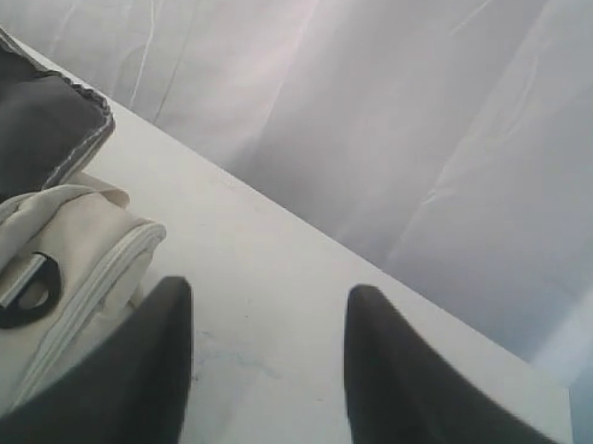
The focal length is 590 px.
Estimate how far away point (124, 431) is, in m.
0.068
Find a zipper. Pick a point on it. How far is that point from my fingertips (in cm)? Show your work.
Where the fingertips would meet: pixel (269, 324), depth ≈ 12.0 cm
Zipper: pixel (132, 244), depth ≈ 38.9 cm
Forward = object depth - fingertip depth = 38.9 - 12.0 = 26.9 cm
Right of the fingertips ≈ -9.1 cm
Down from the fingertips ≈ 1.9 cm
Total distance = √(forward² + right² + down²) = √(26.9² + (-9.1)² + 1.9²) = 28.5 cm
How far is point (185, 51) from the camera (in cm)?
84.2
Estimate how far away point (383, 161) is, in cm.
79.4
